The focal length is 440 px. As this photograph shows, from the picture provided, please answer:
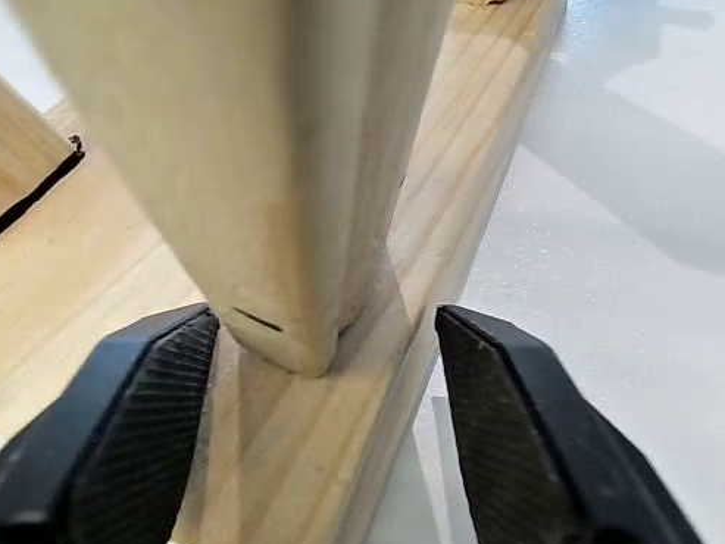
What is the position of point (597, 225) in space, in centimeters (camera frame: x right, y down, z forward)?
(8.0, -1.6, 15.8)

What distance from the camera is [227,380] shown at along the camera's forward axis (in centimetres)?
9.3

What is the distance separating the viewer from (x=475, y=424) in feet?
0.245

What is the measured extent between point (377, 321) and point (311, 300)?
0.102ft

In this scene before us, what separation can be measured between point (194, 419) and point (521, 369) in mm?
58

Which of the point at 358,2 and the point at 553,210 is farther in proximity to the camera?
the point at 553,210

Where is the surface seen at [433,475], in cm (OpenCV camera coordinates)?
(1.7, 5.0, 11.1)

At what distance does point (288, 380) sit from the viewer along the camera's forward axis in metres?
0.092

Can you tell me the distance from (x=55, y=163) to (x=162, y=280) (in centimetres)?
5.7

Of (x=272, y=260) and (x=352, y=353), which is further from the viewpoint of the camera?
(x=352, y=353)

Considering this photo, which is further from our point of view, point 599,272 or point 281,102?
point 599,272

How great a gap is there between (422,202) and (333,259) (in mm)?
63

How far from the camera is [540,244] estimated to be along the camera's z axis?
0.153 metres

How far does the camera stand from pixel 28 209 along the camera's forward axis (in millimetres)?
124

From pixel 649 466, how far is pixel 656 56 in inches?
9.18

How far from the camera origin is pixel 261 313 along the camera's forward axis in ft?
0.249

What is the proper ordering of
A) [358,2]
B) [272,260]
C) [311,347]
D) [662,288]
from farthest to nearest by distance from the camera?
[662,288] → [311,347] → [272,260] → [358,2]

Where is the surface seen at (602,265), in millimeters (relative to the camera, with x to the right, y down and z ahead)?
(76, -2, 147)

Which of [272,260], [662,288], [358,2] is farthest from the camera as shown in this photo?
[662,288]

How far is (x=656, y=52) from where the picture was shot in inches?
8.89

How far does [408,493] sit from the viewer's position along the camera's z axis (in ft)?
0.357

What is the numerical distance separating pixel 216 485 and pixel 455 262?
7.4 cm

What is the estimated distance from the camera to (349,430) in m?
0.086
